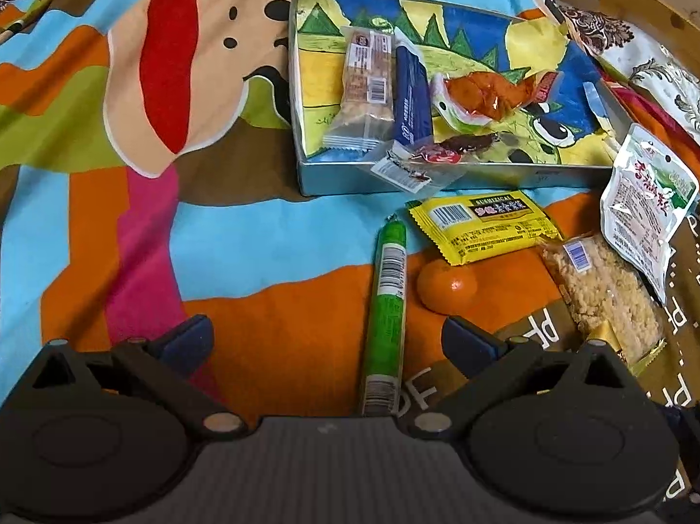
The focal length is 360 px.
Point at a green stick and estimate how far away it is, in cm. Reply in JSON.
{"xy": [386, 312], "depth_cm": 17.8}
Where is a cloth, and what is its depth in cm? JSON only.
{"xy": [59, 196], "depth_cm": 17.0}
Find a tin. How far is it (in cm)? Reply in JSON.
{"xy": [446, 179], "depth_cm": 20.8}
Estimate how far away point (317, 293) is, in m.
0.190
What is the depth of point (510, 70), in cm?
34.4
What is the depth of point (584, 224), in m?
0.235
